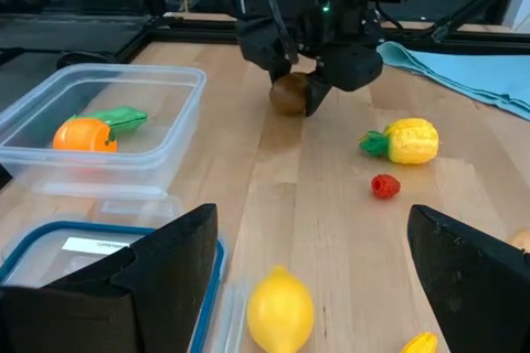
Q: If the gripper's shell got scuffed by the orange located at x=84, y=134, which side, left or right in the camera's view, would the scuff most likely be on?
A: Left.
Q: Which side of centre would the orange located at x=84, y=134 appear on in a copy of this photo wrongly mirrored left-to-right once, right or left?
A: Right.
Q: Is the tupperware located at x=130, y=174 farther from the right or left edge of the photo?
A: Right.
